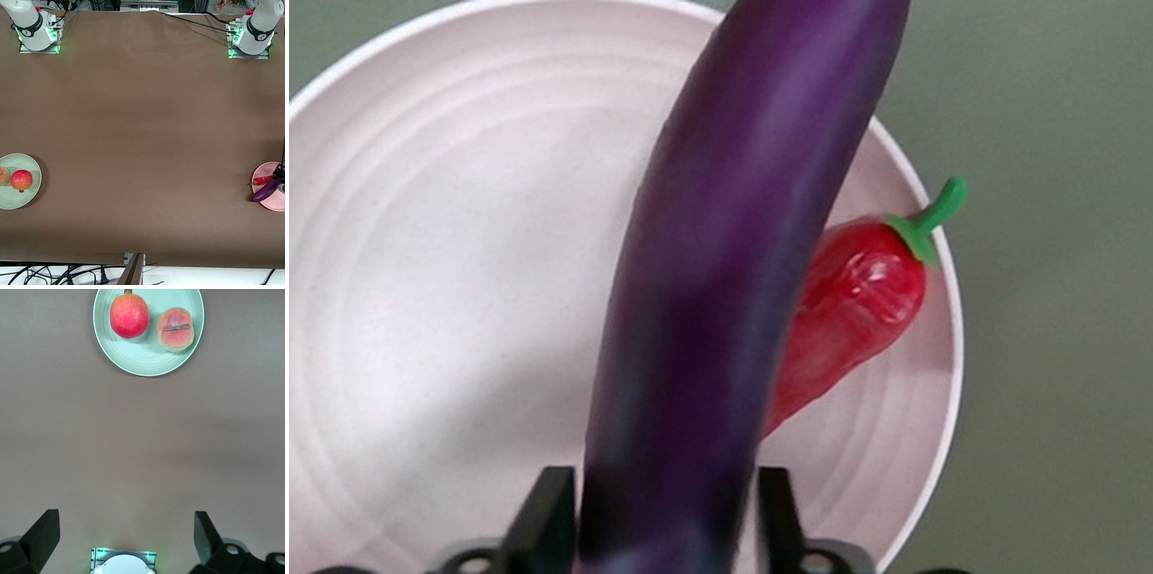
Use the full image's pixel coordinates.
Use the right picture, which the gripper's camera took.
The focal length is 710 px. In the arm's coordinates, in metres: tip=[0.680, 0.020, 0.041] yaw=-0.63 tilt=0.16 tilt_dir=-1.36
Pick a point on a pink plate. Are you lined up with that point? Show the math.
Pink plate: pixel (396, 307)
Going straight down, the gripper lands at: (665, 506)
Error right in the image ≈ -0.067 m
Error up in the image ≈ 0.041 m
Image right, in the arm's axes = (cos(yaw), sin(yaw)) = (cos(-0.63), sin(-0.63)) = (0.808, -0.589)
Image up, in the arm's axes = (-sin(yaw), cos(yaw)) = (0.589, 0.808)
Move = error right · image right + error up · image up = -0.067 · (0.808, -0.589) + 0.041 · (0.589, 0.808) = (-0.030, 0.073) m
Goal = tip + move = (0.680, 0.020) + (-0.030, 0.073) = (0.650, 0.093) m
Distance to move = √((-0.030)² + 0.073²) = 0.079 m
Lined up (within 0.02 m)? 0.079 ≥ 0.02, so no
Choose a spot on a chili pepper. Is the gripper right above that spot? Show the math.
Chili pepper: pixel (859, 307)
Going straight down, the gripper lands at: (665, 506)
Error right in the image ≈ 0.051 m
Error up in the image ≈ 0.041 m
Image right, in the arm's axes = (cos(yaw), sin(yaw)) = (cos(-0.63), sin(-0.63)) = (0.808, -0.589)
Image up, in the arm's axes = (-sin(yaw), cos(yaw)) = (0.589, 0.808)
Move = error right · image right + error up · image up = 0.051 · (0.808, -0.589) + 0.041 · (0.589, 0.808) = (0.065, 0.003) m
Goal = tip + move = (0.680, 0.020) + (0.065, 0.003) = (0.745, 0.023) m
Distance to move = √(0.065² + 0.003²) = 0.065 m
Lined up (within 0.02 m)? 0.065 ≥ 0.02, so no
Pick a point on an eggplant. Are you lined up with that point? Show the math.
Eggplant: pixel (741, 253)
Going straight down, the gripper lands at: (665, 506)
Error right in the image ≈ 0.013 m
Error up in the image ≈ 0.067 m
Image right, in the arm's axes = (cos(yaw), sin(yaw)) = (cos(-0.63), sin(-0.63)) = (0.808, -0.589)
Image up, in the arm's axes = (-sin(yaw), cos(yaw)) = (0.589, 0.808)
Move = error right · image right + error up · image up = 0.013 · (0.808, -0.589) + 0.067 · (0.589, 0.808) = (0.050, 0.046) m
Goal = tip + move = (0.680, 0.020) + (0.050, 0.046) = (0.730, 0.066) m
Distance to move = √(0.050² + 0.046²) = 0.068 m
Lined up (within 0.02 m)? 0.068 ≥ 0.02, so no
